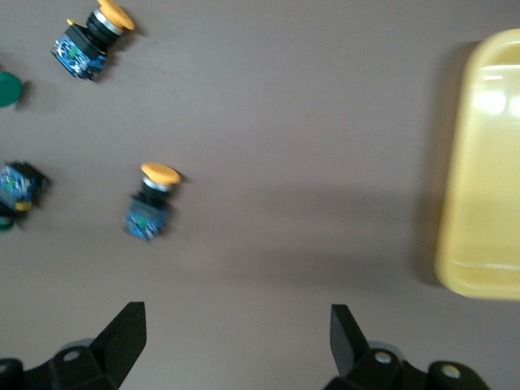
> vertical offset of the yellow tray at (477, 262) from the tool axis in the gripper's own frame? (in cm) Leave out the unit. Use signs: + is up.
-3.7
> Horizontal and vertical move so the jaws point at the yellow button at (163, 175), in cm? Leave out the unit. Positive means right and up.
[-9.1, +6.2]
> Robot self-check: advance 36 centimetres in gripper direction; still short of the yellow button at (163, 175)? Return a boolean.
false
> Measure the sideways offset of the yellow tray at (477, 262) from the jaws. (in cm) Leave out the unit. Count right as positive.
+25.6
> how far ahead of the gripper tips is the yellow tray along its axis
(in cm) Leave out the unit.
18.3
